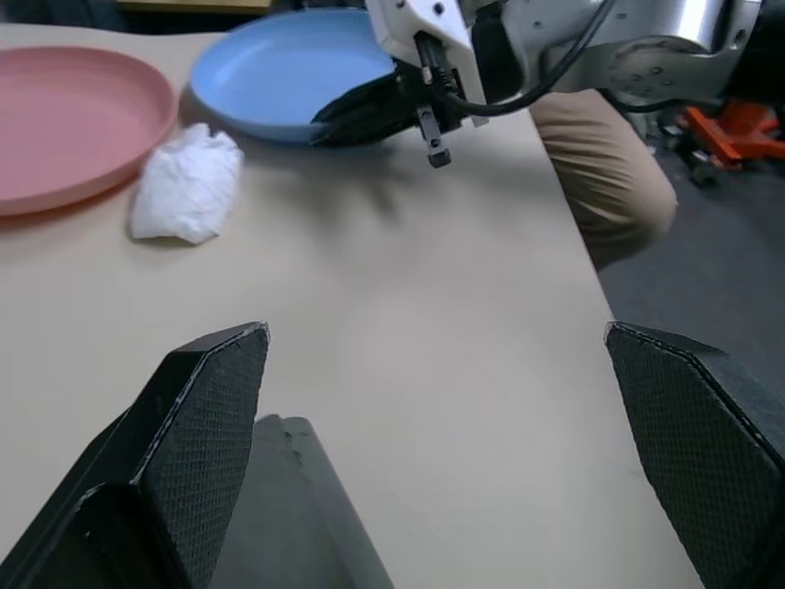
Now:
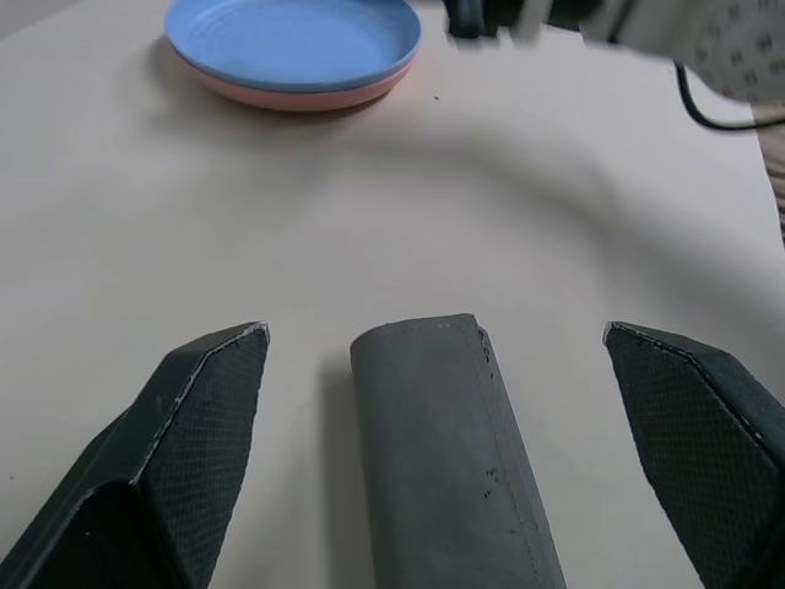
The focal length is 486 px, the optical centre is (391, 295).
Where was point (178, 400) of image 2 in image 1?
on the gripper
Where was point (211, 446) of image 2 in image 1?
on the gripper
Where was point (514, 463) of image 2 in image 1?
[356, 563]
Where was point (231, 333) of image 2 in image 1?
on the gripper
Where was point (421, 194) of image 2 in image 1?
[216, 263]
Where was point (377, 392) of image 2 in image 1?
hidden
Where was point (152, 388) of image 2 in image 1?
on the gripper
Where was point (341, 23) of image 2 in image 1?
[84, 86]
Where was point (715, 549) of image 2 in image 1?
on the gripper
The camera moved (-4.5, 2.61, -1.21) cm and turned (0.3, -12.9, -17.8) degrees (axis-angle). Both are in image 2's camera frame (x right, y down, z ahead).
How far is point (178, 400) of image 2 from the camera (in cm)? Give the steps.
In image 1: it moves with the camera, so can't triangulate
Estimated depth ≈ 6.6 cm
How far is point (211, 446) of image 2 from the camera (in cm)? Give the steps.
In image 1: it moves with the camera, so can't triangulate
Estimated depth ≈ 7.3 cm
